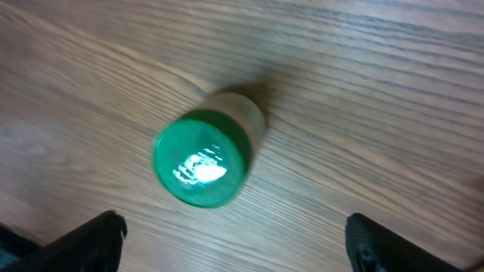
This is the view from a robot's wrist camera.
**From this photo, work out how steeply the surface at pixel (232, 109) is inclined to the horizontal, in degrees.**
88°

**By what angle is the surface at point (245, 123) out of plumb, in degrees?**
2°

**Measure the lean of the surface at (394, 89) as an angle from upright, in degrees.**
90°

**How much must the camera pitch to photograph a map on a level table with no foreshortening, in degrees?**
26°

